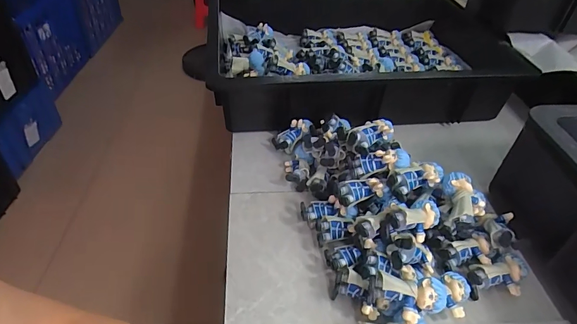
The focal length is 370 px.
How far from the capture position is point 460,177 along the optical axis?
36.9 centimetres

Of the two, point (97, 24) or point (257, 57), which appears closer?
point (257, 57)

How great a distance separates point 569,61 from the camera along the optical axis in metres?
0.532

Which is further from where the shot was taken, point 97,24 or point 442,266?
point 97,24

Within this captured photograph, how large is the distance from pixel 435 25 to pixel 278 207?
0.545 m

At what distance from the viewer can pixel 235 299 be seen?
344 millimetres

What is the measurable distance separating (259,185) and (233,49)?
1.049ft

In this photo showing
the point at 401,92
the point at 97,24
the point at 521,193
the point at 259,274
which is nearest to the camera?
the point at 259,274

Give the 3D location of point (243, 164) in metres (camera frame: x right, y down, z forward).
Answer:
(-0.058, 0.004, 0.484)

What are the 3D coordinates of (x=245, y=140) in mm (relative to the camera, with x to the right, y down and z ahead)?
(-60, -30, 520)

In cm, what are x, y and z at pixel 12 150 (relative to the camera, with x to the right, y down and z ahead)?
(-111.7, -4.7, 151.6)

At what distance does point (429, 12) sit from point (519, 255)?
543mm

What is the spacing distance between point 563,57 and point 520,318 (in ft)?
1.292

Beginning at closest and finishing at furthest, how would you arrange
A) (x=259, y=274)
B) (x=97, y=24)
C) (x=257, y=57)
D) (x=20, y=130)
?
1. (x=259, y=274)
2. (x=257, y=57)
3. (x=20, y=130)
4. (x=97, y=24)

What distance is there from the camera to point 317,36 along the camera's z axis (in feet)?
2.352

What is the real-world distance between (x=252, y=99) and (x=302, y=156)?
106mm

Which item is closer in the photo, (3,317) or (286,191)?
(3,317)

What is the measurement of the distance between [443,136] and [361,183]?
0.229 metres

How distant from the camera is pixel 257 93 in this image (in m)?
0.485

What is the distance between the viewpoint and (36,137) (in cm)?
163.0

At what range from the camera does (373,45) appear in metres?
0.698

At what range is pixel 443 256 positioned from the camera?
0.377 metres

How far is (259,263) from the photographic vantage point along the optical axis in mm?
374
